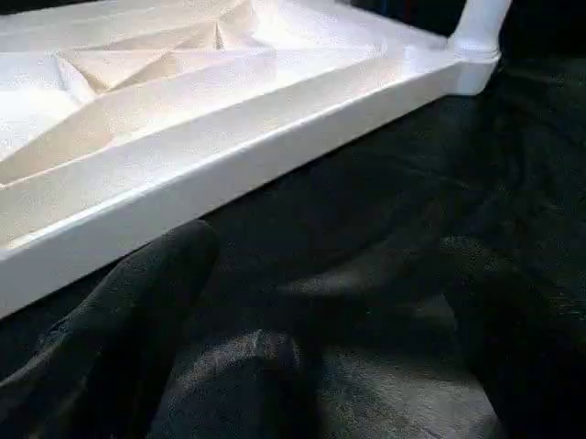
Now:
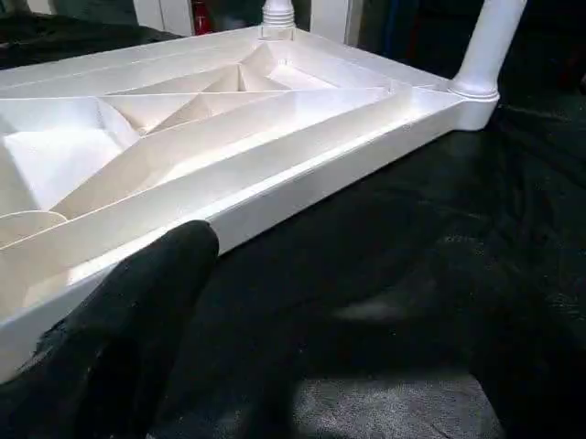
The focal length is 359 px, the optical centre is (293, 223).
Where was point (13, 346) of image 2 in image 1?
out of view
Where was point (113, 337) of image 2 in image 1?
on the gripper
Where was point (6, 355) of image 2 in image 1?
out of view
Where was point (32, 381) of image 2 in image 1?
on the gripper
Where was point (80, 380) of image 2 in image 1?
on the gripper
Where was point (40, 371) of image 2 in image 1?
on the gripper
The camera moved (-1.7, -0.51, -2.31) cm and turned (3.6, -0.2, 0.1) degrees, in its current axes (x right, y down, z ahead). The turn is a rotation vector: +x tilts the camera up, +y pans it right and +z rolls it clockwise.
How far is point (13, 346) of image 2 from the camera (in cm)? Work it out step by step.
Match in image 1: out of view, so can't triangulate
Depth ≈ 15.2 cm
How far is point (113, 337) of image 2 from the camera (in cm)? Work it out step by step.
Match in image 1: it moves with the camera, so can't triangulate
Depth ≈ 6.2 cm
